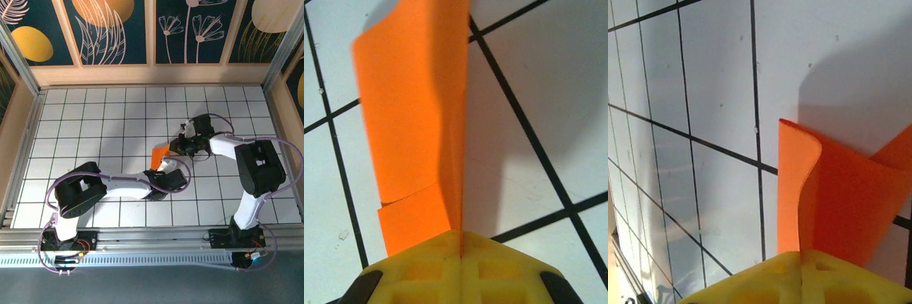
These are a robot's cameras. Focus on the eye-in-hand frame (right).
The straight-line distance between the spot at pixel (768,58) and the paper at (847,198) is 8.4 centimeters.
The estimated depth of the spot at pixel (737,23) from the camera is 18.7 centimeters.
Of the spot at pixel (826,293) and the spot at pixel (812,46), the one nearer the lens is the spot at pixel (826,293).
As the crow flies, the spot at pixel (810,154) to the spot at pixel (737,23) is 9.1 centimeters.
The paper at (847,198) is at a depth of 12.6 centimeters.
The spot at pixel (740,211) is at a depth of 22.6 centimeters.
